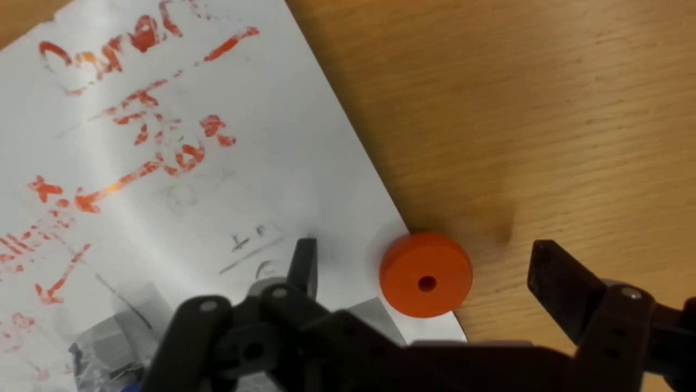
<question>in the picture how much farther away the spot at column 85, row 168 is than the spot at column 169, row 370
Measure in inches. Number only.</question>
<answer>2.7</answer>
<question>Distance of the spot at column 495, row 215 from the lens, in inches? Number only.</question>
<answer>6.6</answer>
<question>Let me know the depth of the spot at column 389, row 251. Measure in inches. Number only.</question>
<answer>6.6</answer>
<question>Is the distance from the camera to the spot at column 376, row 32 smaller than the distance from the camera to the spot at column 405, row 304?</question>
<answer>Yes.</answer>
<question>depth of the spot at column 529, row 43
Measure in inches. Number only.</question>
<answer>5.5</answer>
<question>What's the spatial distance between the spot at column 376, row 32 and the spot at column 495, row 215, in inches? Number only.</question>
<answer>3.4</answer>
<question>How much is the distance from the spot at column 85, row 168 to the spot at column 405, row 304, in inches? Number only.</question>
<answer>5.4</answer>
